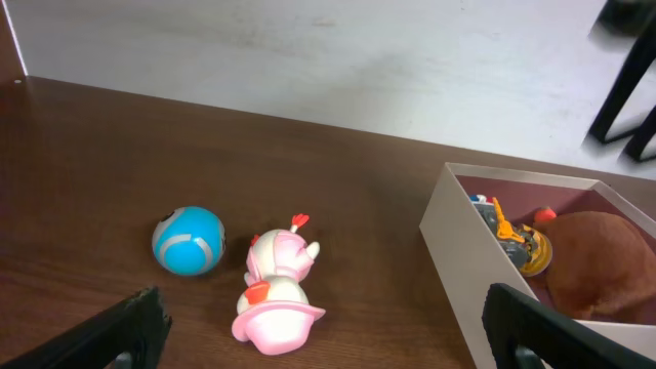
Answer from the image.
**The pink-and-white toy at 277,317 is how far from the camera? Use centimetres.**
Depth: 22.7 centimetres.

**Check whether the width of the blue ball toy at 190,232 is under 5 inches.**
Yes

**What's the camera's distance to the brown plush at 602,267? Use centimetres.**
Somewhere near 29.4 centimetres.

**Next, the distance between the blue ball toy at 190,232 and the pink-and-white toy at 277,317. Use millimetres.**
Roughly 100 millimetres.

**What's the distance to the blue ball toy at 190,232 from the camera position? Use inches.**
It's about 10.4 inches away.

